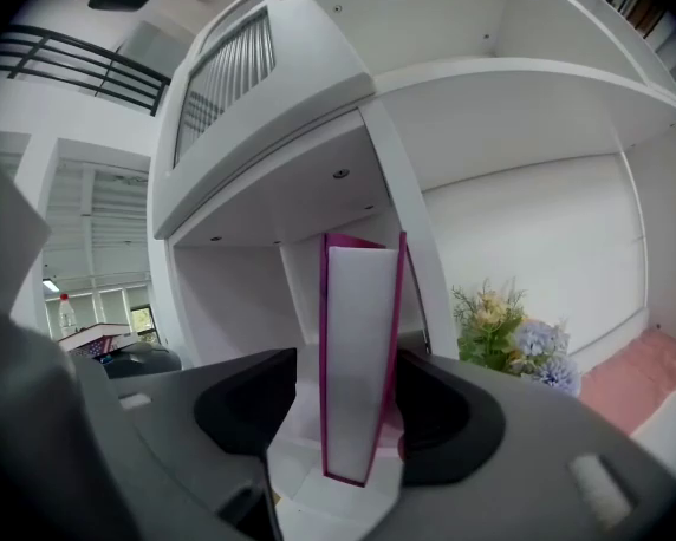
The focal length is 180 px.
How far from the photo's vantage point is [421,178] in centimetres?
23.6

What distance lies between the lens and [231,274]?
260 millimetres

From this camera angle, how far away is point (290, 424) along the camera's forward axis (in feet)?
0.51

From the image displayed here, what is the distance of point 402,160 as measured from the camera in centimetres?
8.7

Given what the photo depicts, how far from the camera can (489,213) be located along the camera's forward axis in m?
0.25

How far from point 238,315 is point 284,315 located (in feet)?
0.34

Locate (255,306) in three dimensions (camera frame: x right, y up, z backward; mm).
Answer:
(-140, -62, -289)

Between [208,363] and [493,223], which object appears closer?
[208,363]

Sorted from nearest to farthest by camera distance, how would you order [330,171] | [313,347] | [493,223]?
[330,171]
[493,223]
[313,347]

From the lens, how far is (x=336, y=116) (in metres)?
0.10

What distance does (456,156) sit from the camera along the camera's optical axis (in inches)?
7.12

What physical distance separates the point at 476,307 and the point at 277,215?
32.1cm

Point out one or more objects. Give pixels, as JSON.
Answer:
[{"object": "pink book", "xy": [356, 324]}, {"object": "white shelf", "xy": [492, 97]}]

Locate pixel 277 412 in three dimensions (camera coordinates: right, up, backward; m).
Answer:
(-0.030, -0.067, -0.070)

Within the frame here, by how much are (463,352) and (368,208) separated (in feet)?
0.89

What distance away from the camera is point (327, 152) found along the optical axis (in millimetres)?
121

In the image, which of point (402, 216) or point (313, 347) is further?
point (313, 347)

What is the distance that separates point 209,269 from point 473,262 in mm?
425
